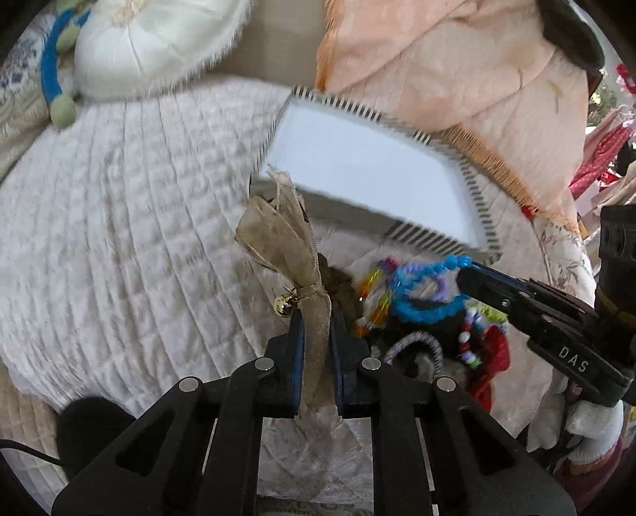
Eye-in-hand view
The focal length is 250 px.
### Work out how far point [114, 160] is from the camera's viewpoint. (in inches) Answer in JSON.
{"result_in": 8.0}

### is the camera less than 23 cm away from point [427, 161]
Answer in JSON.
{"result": false}

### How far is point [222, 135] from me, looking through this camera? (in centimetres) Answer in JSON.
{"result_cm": 26.9}

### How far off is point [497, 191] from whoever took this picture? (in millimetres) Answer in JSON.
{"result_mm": 442}

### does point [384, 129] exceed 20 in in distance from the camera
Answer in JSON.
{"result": false}

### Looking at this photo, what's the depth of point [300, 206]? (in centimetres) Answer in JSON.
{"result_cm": 13.7}

